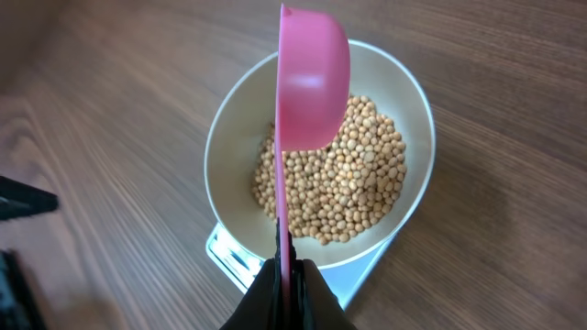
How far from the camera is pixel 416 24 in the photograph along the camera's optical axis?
1.015ft

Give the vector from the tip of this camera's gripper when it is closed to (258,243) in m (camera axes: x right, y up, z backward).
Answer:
(-0.023, -0.022, -0.121)

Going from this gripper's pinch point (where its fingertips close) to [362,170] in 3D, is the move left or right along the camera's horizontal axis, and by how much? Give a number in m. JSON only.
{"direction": "right", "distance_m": 0.057}

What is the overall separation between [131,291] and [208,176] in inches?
9.41

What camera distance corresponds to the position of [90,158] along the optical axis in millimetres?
473

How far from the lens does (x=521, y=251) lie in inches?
8.85

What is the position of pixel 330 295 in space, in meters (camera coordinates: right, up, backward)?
(0.009, -0.030, -0.069)

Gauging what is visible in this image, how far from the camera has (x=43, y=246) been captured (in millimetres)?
462

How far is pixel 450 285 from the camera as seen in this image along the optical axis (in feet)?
0.78

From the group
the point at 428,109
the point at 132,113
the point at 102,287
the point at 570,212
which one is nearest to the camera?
the point at 428,109

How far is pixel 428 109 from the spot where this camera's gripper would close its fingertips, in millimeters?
136

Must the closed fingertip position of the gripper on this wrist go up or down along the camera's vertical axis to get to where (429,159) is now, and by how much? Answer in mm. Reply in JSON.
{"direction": "up", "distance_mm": 38}

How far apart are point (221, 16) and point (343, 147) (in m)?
0.32

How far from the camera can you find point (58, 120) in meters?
0.54

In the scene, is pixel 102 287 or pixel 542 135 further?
pixel 102 287

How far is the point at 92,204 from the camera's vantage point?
44.0 cm

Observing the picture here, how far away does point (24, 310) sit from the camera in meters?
0.43

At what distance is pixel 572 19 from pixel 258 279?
34.2cm

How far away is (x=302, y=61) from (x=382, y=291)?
22.2 cm

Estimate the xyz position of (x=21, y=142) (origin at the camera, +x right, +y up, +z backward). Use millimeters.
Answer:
(-526, 43, -576)

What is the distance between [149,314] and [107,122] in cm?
30.8

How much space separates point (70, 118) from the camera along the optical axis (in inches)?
20.84

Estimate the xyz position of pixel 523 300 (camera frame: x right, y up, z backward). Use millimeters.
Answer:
(171, -100, -217)

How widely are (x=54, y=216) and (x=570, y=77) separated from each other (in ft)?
2.19

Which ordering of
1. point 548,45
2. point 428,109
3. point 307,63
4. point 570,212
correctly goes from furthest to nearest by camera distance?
1. point 548,45
2. point 570,212
3. point 428,109
4. point 307,63

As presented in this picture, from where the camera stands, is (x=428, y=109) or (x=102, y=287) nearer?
(x=428, y=109)

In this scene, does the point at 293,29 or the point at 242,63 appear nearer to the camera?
the point at 293,29
